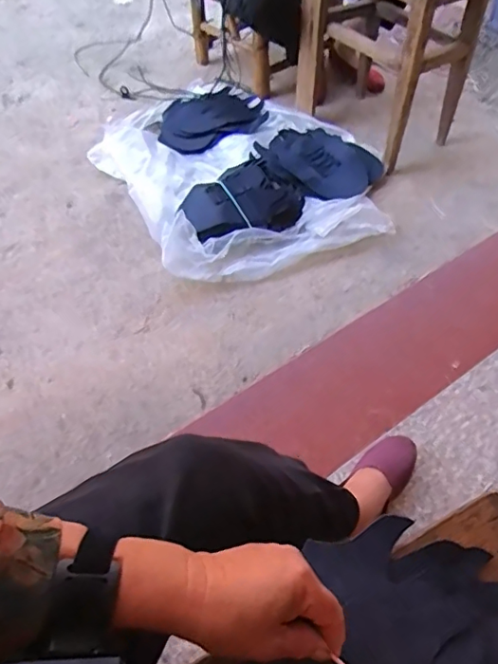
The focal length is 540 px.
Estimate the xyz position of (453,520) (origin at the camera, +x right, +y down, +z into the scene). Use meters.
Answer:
(0.176, 0.162, 0.449)

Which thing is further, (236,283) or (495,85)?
(495,85)

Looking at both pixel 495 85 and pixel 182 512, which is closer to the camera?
pixel 182 512

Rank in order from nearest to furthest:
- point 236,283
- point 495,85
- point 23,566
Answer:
point 23,566 < point 236,283 < point 495,85

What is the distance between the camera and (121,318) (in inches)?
45.57

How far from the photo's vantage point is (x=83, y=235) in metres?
1.317

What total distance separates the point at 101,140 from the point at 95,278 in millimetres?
434

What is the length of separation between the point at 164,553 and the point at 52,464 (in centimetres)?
66.6

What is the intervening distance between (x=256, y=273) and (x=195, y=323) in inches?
7.02

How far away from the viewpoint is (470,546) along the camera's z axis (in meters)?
0.433

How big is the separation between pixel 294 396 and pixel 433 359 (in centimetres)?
28.2

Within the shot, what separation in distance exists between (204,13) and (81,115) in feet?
1.498

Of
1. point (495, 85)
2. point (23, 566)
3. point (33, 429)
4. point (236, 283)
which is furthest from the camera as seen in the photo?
point (495, 85)

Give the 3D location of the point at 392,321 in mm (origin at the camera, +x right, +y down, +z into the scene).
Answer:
(287, -21, 1070)

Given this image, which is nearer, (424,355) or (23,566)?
(23,566)

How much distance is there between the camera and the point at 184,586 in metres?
0.327

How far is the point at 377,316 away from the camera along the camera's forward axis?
1080 millimetres

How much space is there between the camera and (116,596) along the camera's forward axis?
1.050ft

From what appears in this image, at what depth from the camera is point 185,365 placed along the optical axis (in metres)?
1.041

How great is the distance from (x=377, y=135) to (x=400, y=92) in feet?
0.920

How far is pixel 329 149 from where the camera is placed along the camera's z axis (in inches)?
53.96

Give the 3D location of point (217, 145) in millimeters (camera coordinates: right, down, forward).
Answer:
(-80, -493, 1477)

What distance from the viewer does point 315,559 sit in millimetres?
425
